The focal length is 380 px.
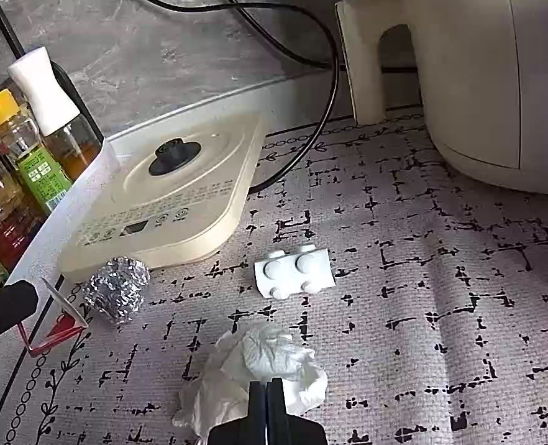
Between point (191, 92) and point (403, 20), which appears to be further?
point (191, 92)

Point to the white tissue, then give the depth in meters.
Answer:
(261, 363), 0.128 meters

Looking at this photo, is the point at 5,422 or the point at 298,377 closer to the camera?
the point at 298,377

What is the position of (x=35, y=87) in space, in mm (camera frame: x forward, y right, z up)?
(350, -260, 164)

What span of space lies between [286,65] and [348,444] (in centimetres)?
37.2

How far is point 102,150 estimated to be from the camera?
1.414 ft

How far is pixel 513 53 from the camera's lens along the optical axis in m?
0.163

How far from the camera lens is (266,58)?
396 millimetres

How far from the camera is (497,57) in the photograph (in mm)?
172

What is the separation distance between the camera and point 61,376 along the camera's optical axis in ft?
0.724

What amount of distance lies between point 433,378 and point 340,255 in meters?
0.100

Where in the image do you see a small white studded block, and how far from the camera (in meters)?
[296, 273], 0.202 meters

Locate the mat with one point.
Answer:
(478, 363)

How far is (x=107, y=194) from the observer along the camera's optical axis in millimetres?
369

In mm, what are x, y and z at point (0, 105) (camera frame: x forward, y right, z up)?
(314, -281, 139)

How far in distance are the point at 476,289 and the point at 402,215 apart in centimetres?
7.8

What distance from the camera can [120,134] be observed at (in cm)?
46.3

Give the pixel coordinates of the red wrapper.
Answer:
(56, 329)

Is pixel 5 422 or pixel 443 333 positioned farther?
pixel 5 422

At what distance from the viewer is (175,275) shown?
26.7 centimetres

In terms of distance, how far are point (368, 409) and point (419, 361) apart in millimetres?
33
